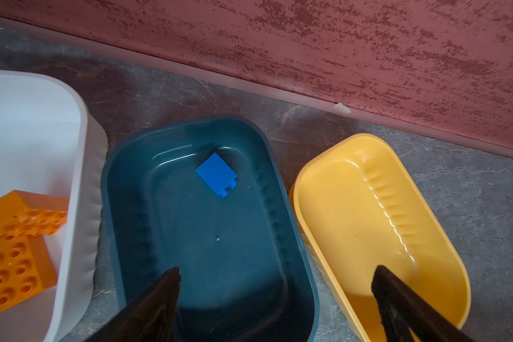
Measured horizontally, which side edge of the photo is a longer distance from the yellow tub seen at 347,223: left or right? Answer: Left.
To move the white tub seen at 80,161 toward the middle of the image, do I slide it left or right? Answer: Right.
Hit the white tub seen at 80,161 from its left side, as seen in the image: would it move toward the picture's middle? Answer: Yes.
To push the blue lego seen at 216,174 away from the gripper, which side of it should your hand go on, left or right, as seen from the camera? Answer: Right.
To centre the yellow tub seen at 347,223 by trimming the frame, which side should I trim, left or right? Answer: Left.
